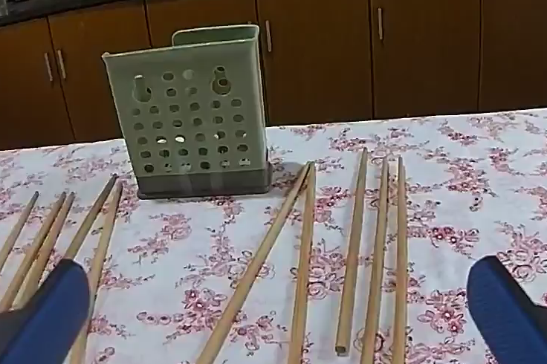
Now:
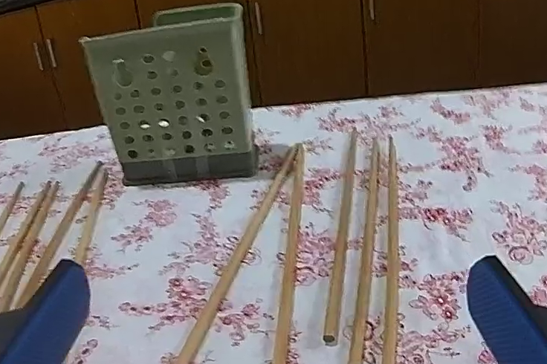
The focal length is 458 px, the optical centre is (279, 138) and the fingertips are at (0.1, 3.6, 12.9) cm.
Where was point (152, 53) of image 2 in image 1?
[172, 71]
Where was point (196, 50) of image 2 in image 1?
[214, 68]
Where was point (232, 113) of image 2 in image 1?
[247, 131]
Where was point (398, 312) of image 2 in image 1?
[407, 325]
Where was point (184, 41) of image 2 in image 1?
[203, 60]
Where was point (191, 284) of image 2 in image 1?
[206, 296]
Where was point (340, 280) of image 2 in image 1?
[350, 294]
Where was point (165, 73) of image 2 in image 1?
[184, 90]
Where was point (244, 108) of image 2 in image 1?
[259, 126]
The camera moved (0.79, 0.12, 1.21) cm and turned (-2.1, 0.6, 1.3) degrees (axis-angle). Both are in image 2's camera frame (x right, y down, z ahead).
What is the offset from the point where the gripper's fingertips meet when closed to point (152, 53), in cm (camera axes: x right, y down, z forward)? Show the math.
Same point in image 1: (172, 71)
Lens distortion: too large to triangulate
Estimated depth: about 34.7 cm
Right of the camera: about -10.0 cm
Down from the camera: about -6.6 cm
From the fingertips = (right, down, depth) - fingertips = (-10.0, -6.6, 34.7) - (0.1, 3.6, 12.9) = (-10.1, -10.2, 21.8) cm
Would closing now pinch that exact spot? no
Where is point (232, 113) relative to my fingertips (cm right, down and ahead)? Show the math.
Same point in image 1: (247, 131)
Lens distortion: too large to triangulate
Estimated depth: about 37.6 cm
Right of the camera = (x - centre x) * depth / focal length = (232 - 279) * 37.6 / 458 = -3.9 cm
Down from the camera = (y - centre y) * depth / focal length = (113 - 138) * 37.6 / 458 = -2.1 cm
From the fingertips = (right, down, depth) - fingertips = (-3.9, -2.1, 37.6) - (0.1, 3.6, 12.9) = (-4.0, -5.7, 24.7) cm
Would closing now pinch that exact spot? no
